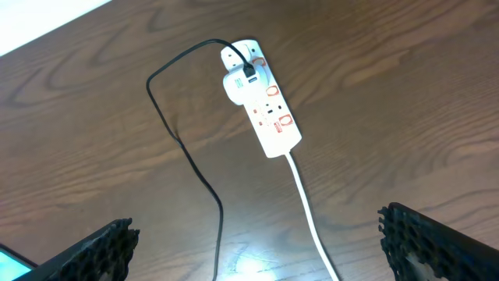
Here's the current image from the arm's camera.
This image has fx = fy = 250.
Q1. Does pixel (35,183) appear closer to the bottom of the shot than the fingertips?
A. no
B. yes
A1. A

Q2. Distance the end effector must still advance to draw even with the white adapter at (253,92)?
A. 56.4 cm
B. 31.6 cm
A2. B

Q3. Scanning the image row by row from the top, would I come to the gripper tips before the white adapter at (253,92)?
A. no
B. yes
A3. A

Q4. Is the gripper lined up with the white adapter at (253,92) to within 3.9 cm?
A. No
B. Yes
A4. B

